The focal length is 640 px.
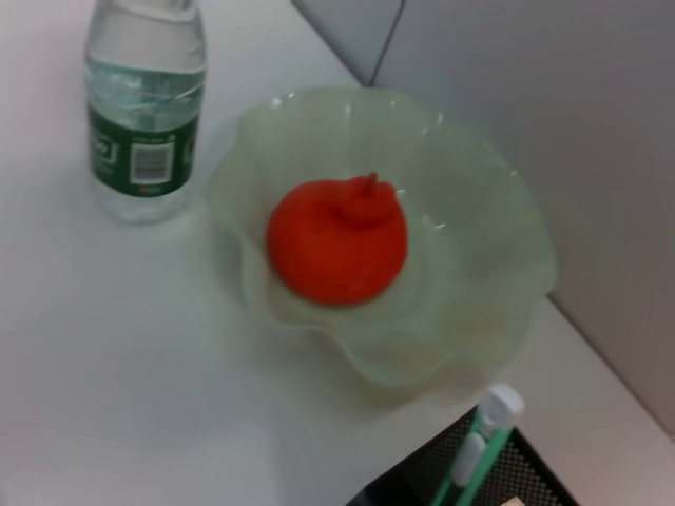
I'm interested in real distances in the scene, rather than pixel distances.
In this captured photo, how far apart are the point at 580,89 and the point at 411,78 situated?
14.4cm

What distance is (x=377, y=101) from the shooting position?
441 mm

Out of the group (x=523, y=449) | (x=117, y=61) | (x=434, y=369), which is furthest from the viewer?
(x=434, y=369)

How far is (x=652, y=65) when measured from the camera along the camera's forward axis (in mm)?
339

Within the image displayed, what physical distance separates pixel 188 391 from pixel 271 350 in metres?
0.052

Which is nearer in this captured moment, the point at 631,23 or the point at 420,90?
the point at 631,23

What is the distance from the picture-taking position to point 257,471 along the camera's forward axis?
1.076 feet

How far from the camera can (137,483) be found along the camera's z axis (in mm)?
309

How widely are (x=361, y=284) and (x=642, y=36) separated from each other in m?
0.200

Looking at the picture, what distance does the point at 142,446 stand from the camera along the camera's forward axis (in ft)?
1.047

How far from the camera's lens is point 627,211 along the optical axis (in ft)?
1.250

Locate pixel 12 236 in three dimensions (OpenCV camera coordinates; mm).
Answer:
(-188, -10, 364)

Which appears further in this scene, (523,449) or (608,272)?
(608,272)

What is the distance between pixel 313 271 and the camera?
1.195 ft

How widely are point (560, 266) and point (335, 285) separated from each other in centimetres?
16.6

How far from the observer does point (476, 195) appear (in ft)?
1.430

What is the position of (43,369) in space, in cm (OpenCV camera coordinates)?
(-15.2, 5.8, 32.7)

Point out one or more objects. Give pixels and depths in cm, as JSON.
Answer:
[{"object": "bottle", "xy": [142, 117], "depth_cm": 32.5}, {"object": "orange", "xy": [338, 242], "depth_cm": 36.3}]
